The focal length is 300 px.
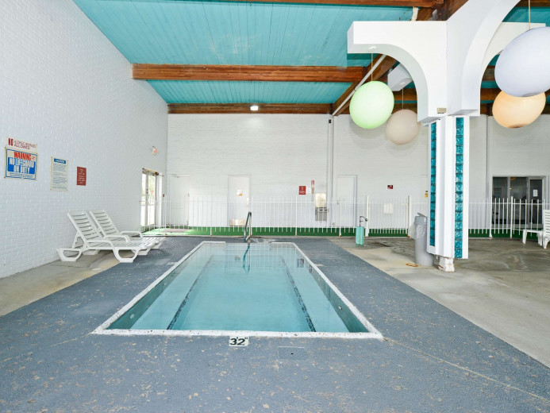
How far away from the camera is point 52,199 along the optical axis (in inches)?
202

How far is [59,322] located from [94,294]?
82 cm

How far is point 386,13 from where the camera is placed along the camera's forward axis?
6.19 m

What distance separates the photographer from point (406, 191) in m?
12.0

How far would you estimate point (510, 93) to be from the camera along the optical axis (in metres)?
3.33

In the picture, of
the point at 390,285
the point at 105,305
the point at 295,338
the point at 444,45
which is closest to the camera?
the point at 295,338

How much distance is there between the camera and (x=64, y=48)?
5.34 meters

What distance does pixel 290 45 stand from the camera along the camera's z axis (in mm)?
7380

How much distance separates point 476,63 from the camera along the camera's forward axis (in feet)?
15.2

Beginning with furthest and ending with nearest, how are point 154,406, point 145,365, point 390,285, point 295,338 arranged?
point 390,285
point 295,338
point 145,365
point 154,406

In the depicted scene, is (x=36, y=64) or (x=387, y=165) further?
(x=387, y=165)

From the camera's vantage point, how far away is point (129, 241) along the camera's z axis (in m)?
5.77

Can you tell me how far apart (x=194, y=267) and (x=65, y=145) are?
10.8ft

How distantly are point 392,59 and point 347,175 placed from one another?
537 cm

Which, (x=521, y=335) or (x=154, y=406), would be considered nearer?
(x=154, y=406)

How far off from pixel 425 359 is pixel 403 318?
770 millimetres

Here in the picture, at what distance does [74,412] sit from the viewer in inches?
62.8

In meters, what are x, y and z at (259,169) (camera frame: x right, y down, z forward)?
(-0.64, -1.45, 11.74)

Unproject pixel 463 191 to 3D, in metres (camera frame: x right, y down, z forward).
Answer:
(3.11, -0.24, 5.01)

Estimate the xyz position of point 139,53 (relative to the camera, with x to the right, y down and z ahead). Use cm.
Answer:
(-354, -398, 764)

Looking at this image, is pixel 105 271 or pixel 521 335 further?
pixel 105 271

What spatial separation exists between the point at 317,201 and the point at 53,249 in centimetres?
875

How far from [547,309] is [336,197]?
8523mm
